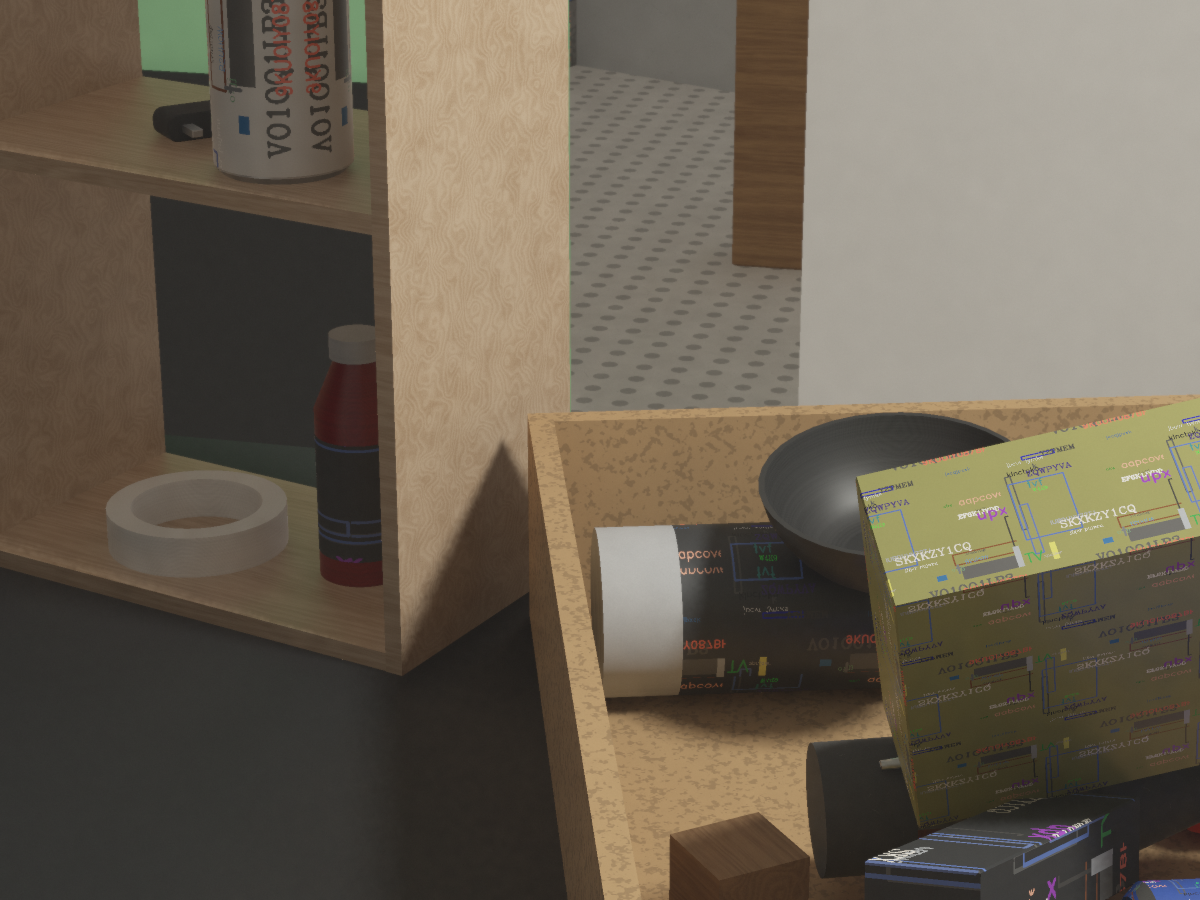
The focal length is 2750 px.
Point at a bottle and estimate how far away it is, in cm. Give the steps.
Pixel: (349, 461)
Endpoints: (343, 326), (351, 586)
Size in pixels = √((351 - 343)² + (586 - 326)²) = 260 px
Actual size ≈ 14.7 cm
Distance = focal length · actual size / size in pixels = 2750 · 14.7 / 260 = 155.5 cm
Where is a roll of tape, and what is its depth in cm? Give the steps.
Pixel: (199, 544)
Endpoints: (107, 529), (287, 518)
Size in pixels = √((287 - 107)² + (529 - 518)²) = 180 px
Actual size ≈ 10.3 cm
Distance = focal length · actual size / size in pixels = 2750 · 10.3 / 180 = 157.4 cm
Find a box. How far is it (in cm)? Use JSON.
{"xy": [1019, 854], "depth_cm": 103.7}
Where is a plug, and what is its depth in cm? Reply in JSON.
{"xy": [184, 121], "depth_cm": 150.5}
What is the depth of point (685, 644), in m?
1.386
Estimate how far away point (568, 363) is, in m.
1.555
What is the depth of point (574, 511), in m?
1.499
